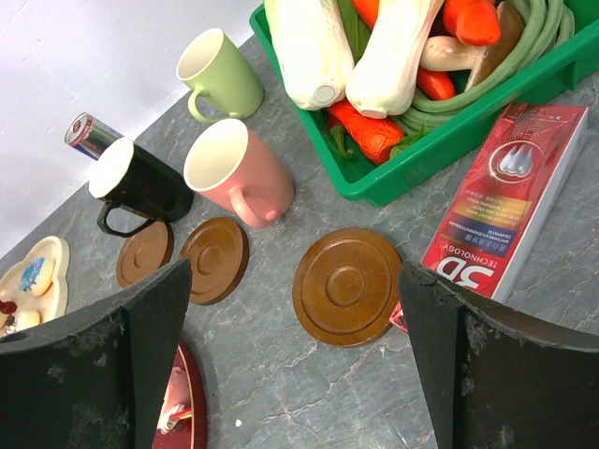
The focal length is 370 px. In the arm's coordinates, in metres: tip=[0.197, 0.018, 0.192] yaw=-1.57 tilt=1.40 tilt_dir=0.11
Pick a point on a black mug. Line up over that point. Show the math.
Black mug: pixel (129, 180)
Where the gripper would land: (420, 339)
Offset right in the picture ≈ -0.280 m
Offset up in the picture ≈ 0.196 m
Picture right, in the arm's axes = (cos(yaw), sin(yaw)) = (cos(-1.57), sin(-1.57)) = (0.001, -1.000)
Picture up, in the arm's axes = (-sin(yaw), cos(yaw)) = (1.000, 0.001)
Move = offset right * picture right + offset up * picture up = -0.280 * (0.001, -1.000) + 0.196 * (1.000, 0.001) = (0.196, 0.280) m
Target = tip + move = (0.197, 0.018) + (0.196, 0.280) = (0.393, 0.298) m
Length of the move = sqrt(0.196^2 + 0.280^2) = 0.342 m
Lined up to begin with (within 0.02 m)? 0.342 >= 0.02, so no
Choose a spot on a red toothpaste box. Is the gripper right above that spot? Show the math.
Red toothpaste box: pixel (493, 220)
Where the gripper would land: (420, 339)
Offset right in the picture ≈ 0.073 m
Offset up in the picture ≈ 0.068 m
Picture right, in the arm's axes = (cos(yaw), sin(yaw)) = (cos(-1.57), sin(-1.57)) = (0.001, -1.000)
Picture up, in the arm's axes = (-sin(yaw), cos(yaw)) = (1.000, 0.001)
Move = offset right * picture right + offset up * picture up = 0.073 * (0.001, -1.000) + 0.068 * (1.000, 0.001) = (0.068, -0.073) m
Target = tip + move = (0.197, 0.018) + (0.068, -0.073) = (0.265, -0.055) m
Length of the move = sqrt(0.068^2 + (-0.073)^2) = 0.100 m
Lined up (within 0.02 m)? 0.100 >= 0.02, so no
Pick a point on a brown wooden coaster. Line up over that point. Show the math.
Brown wooden coaster: pixel (217, 248)
Where the gripper would land: (420, 339)
Offset right in the picture ≈ -0.221 m
Offset up in the picture ≈ 0.130 m
Picture right, in the arm's axes = (cos(yaw), sin(yaw)) = (cos(-1.57), sin(-1.57)) = (0.001, -1.000)
Picture up, in the arm's axes = (-sin(yaw), cos(yaw)) = (1.000, 0.001)
Move = offset right * picture right + offset up * picture up = -0.221 * (0.001, -1.000) + 0.130 * (1.000, 0.001) = (0.130, 0.221) m
Target = tip + move = (0.197, 0.018) + (0.130, 0.221) = (0.327, 0.239) m
Length of the move = sqrt(0.130^2 + 0.221^2) = 0.256 m
Lined up to begin with (within 0.02 m)? 0.256 >= 0.02, so no
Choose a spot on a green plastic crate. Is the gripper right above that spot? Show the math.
Green plastic crate: pixel (377, 182)
Where the gripper would land: (420, 339)
Offset right in the picture ≈ 0.000 m
Offset up in the picture ≈ 0.114 m
Picture right, in the arm's axes = (cos(yaw), sin(yaw)) = (cos(-1.57), sin(-1.57)) = (0.001, -1.000)
Picture up, in the arm's axes = (-sin(yaw), cos(yaw)) = (1.000, 0.001)
Move = offset right * picture right + offset up * picture up = 0.000 * (0.001, -1.000) + 0.114 * (1.000, 0.001) = (0.114, 0.000) m
Target = tip + move = (0.197, 0.018) + (0.114, 0.000) = (0.311, 0.018) m
Length of the move = sqrt(0.114^2 + 0.000^2) = 0.114 m
Lined up (within 0.02 m)? 0.114 >= 0.02, so no
